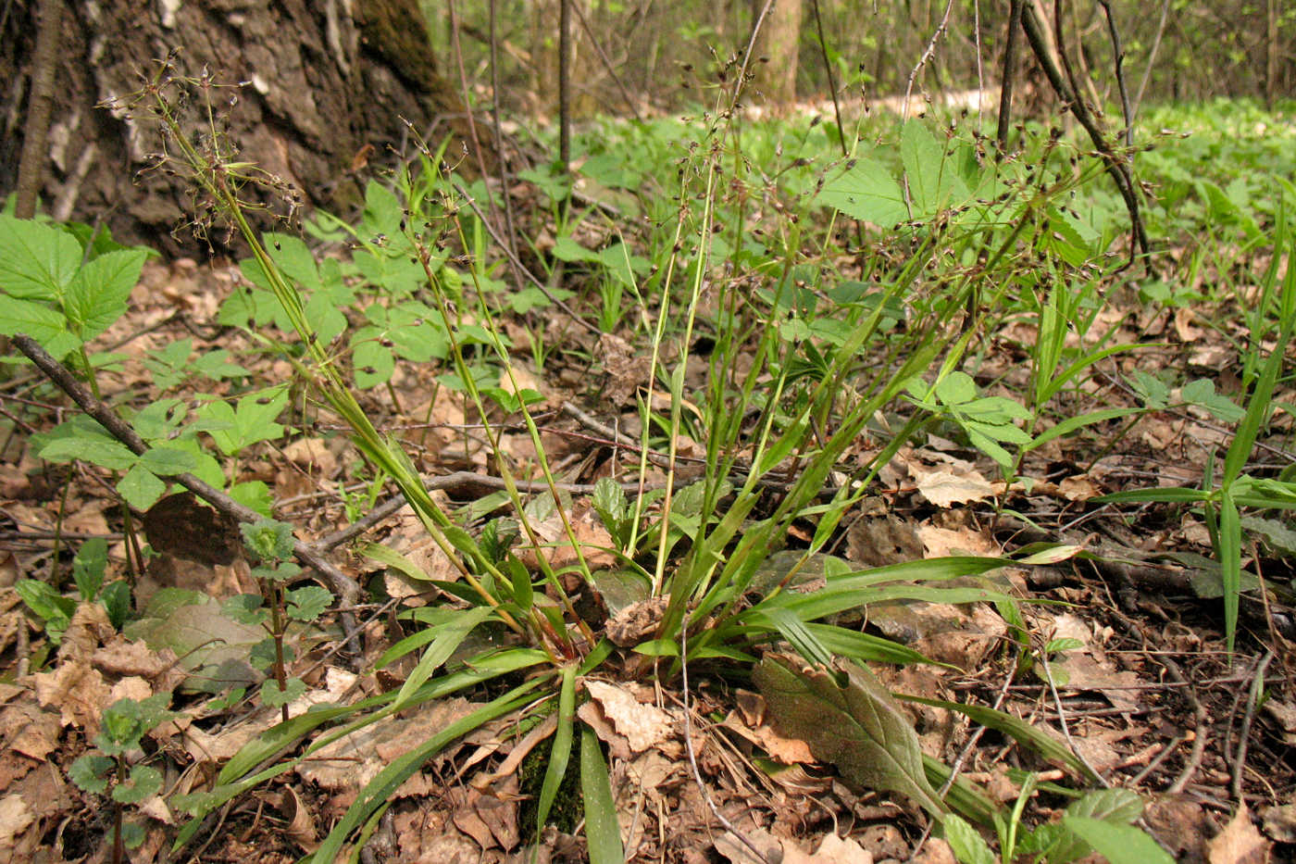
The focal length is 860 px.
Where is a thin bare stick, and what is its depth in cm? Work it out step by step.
Location: (181, 479)
Opposite edges: (13, 342), (355, 601)
Apparent size = sqrt((355 - 13)^2 + (601 - 342)^2) = 429 px
True size ≈ 19.2 cm
Depth = focal length * true size / apparent size = 860 * 19.2 / 429 = 38.5 cm
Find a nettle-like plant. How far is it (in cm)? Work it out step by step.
Location: (275, 607)
Opposite edges: (269, 519), (285, 719)
Apparent size = sqrt((285 - 269)^2 + (719 - 519)^2) = 201 px
True size ≈ 7.9 cm
Depth = focal length * true size / apparent size = 860 * 7.9 / 201 = 33.8 cm
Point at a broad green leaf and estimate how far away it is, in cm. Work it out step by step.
Location: (414, 764)
Opposite edges: (313, 857), (546, 679)
Apparent size = sqrt((546 - 313)^2 + (857 - 679)^2) = 293 px
True size ≈ 11.1 cm
Depth = focal length * true size / apparent size = 860 * 11.1 / 293 = 32.6 cm
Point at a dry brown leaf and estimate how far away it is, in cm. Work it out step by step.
Location: (380, 747)
Opposite edges: (302, 779), (477, 706)
Apparent size = sqrt((477 - 302)^2 + (779 - 706)^2) = 190 px
True size ≈ 7.7 cm
Depth = focal length * true size / apparent size = 860 * 7.7 / 190 = 34.9 cm
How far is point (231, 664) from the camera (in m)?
0.40
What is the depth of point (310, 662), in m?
0.40
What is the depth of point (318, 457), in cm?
54.6
